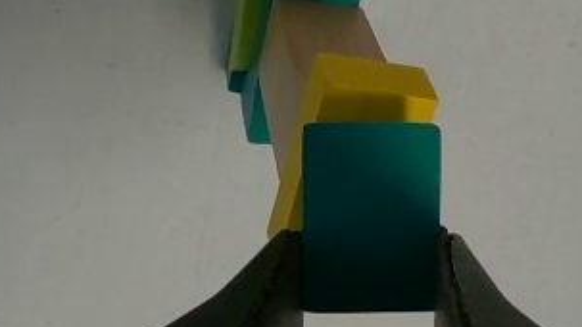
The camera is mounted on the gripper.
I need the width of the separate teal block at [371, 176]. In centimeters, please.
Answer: 2.6
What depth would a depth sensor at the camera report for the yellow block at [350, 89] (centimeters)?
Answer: 14.9
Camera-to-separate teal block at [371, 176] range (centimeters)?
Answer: 14.5
